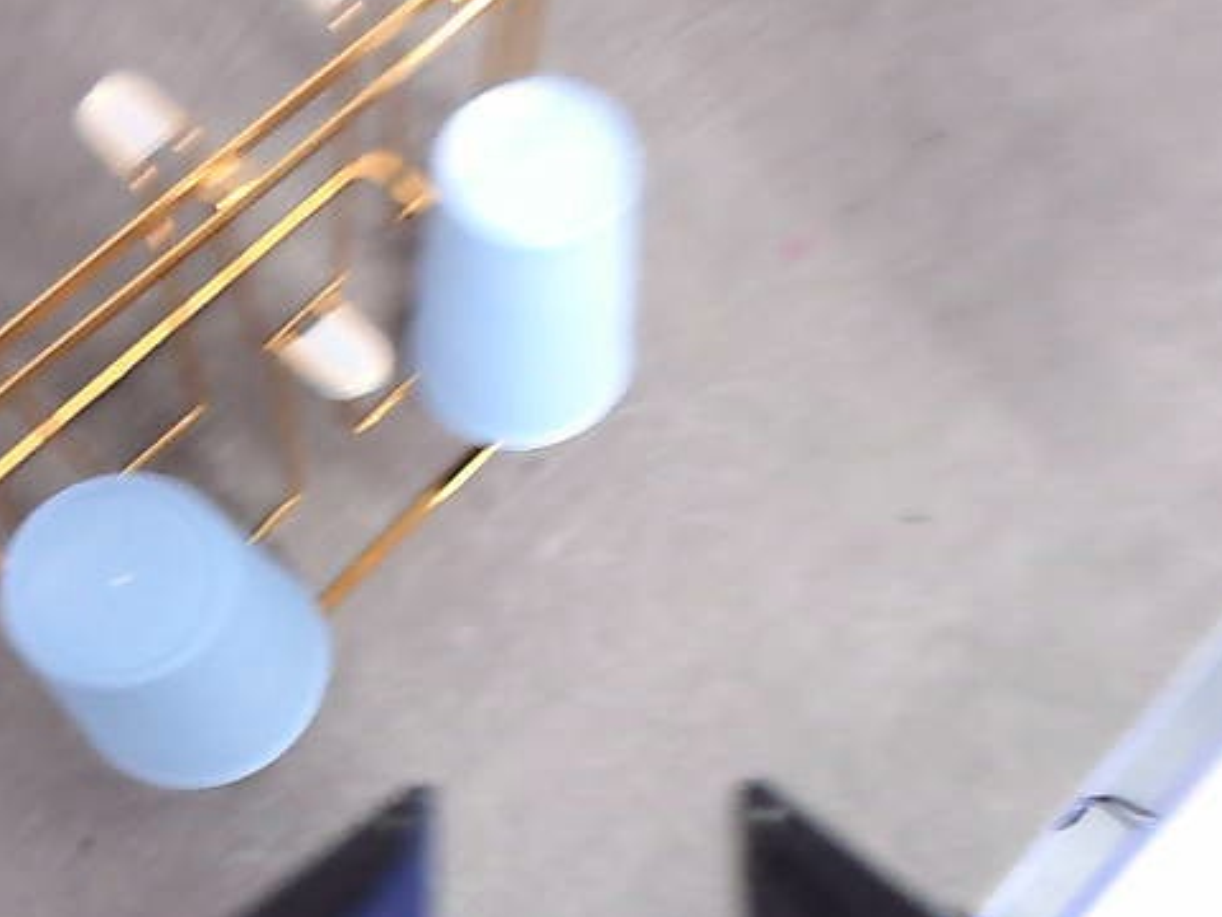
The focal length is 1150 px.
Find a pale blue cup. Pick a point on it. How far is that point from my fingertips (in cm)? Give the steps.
Where the fingertips would meet: at (583, 821), depth ≈ 13.3 cm
Pale blue cup: at (176, 643), depth ≈ 29.3 cm
Ahead = object depth - fingertip depth = 29.3 - 13.3 = 16.0 cm
Right of the fingertips ≈ -10.3 cm
Down from the fingertips ≈ -1.3 cm
Distance = √(ahead² + right² + down²) = √(16.0² + (-10.3)² + (-1.3)²) = 19.1 cm
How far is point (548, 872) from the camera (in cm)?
43.9
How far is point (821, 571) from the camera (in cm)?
48.3
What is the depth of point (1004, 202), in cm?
54.0
